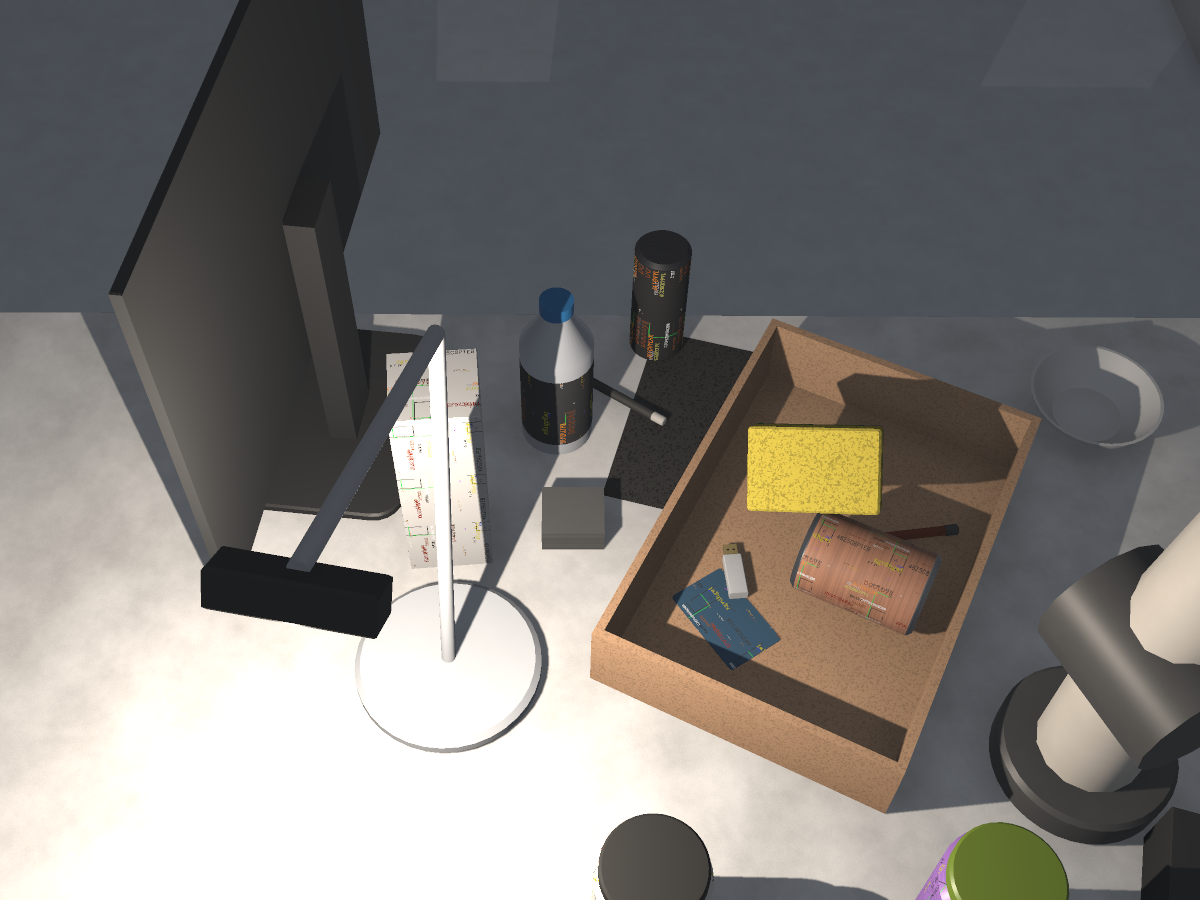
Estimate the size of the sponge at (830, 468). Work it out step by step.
Physical size ≈ 11.0 cm
Edges: (748, 467), (882, 470)
Size in the image = √((882 − 748)² + (470 − 467)²) = 134 px
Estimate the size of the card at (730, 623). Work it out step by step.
Physical size ≈ 8.2 cm
Edges: (697, 582), (755, 654)
Size in the image = √((755 − 697)² + (654 − 582)²) = 92 px
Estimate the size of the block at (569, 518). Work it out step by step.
Physical size ≈ 5.5 cm
Edges: (542, 518), (604, 518)
Size in the image = 604 − 542 = 62 px
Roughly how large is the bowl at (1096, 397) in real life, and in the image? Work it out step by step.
Physical size ≈ 11.9 cm
Edges: (1032, 397), (1161, 397)
Size in the image = 1161 − 1032 = 129 px
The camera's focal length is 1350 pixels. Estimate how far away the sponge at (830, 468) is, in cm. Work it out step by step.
Depth = focal length × physical size ÷ size in the image = 1350 × 11.0 ÷ 134 = 110.8 cm
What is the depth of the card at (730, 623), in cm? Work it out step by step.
Depth = focal length × physical size ÷ size in the image = 1350 × 8.2 ÷ 92 = 120.3 cm
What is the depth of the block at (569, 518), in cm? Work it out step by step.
Depth = focal length × physical size ÷ size in the image = 1350 × 5.5 ÷ 62 = 119.8 cm
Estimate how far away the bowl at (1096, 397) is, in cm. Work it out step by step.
Depth = focal length × physical size ÷ size in the image = 1350 × 11.9 ÷ 129 = 124.5 cm
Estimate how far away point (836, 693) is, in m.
1.122
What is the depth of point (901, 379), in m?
1.245
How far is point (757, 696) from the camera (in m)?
1.118
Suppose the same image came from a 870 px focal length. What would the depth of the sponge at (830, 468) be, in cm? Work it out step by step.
Depth = focal length × physical size ÷ size in the image = 870 × 11.0 ÷ 134 = 71.4 cm
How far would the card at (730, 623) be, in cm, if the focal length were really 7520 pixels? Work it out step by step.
Depth = focal length × physical size ÷ size in the image = 7520 × 8.2 ÷ 92 = 670.3 cm
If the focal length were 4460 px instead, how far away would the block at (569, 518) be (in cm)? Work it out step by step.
Depth = focal length × physical size ÷ size in the image = 4460 × 5.5 ÷ 62 = 395.6 cm
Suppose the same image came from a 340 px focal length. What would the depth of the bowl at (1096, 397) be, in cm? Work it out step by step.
Depth = focal length × physical size ÷ size in the image = 340 × 11.9 ÷ 129 = 31.4 cm
